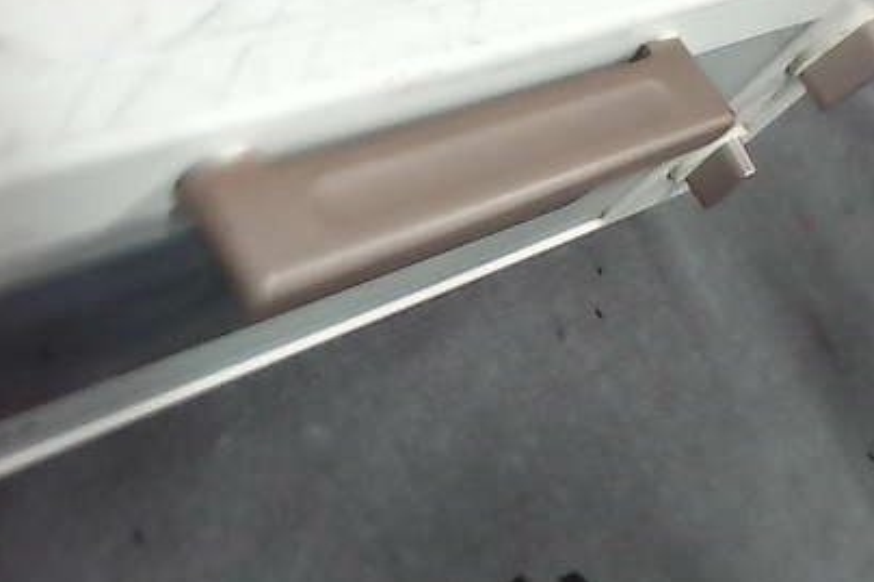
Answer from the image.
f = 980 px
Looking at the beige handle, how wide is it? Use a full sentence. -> The width of the beige handle is 27 millimeters.
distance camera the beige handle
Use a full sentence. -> The beige handle appears at a camera distance of 181 millimeters.
